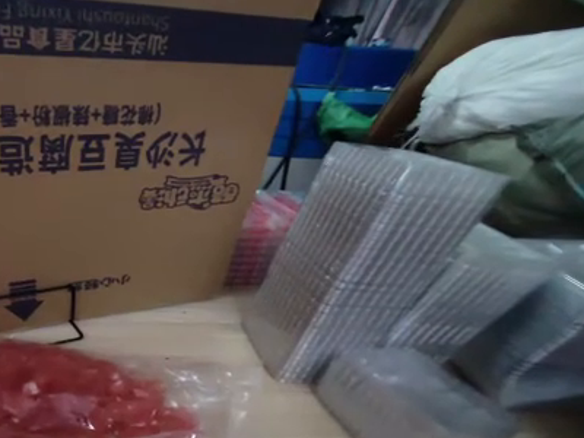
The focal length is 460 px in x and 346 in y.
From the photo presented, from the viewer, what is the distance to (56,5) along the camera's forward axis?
0.37 meters

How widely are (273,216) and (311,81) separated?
1126 millimetres

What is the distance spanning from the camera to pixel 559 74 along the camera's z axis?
1235mm

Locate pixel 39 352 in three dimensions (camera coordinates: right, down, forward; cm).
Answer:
(-26.9, 19.6, 44.8)

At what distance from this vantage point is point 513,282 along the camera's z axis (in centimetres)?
62.2

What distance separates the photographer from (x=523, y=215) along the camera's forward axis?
1.33 m

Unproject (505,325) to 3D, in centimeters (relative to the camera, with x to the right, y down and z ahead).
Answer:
(24.2, 17.6, 67.9)

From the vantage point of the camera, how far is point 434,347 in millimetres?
666

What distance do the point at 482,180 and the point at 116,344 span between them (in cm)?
43.9

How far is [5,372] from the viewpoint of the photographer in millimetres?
388

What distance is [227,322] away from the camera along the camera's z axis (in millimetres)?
705

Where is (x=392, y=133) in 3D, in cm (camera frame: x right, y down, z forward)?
(24.6, -30.5, 157.7)

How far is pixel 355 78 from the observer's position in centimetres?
179.9

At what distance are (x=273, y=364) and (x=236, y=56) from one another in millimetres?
483

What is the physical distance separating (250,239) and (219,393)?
0.34 metres

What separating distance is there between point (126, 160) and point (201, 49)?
153 millimetres

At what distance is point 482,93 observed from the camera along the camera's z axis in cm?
130.6

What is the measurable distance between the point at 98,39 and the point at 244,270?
0.51 meters
